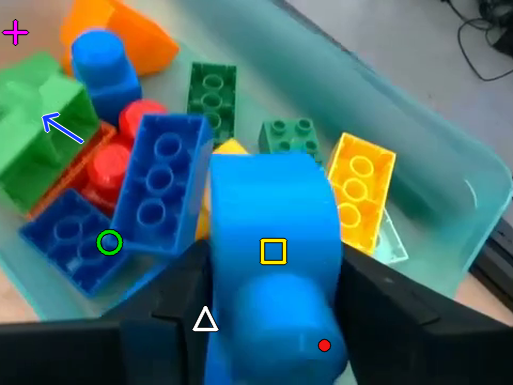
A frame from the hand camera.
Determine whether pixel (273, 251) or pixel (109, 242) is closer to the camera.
Pixel (273, 251).
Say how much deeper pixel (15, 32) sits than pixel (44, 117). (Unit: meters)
0.035 metres.
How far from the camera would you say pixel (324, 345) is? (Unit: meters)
0.072 metres.
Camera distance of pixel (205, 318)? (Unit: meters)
0.087 metres.
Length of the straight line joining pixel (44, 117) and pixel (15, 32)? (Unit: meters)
0.075 metres.
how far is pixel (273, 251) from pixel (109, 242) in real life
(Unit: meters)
0.081 metres.
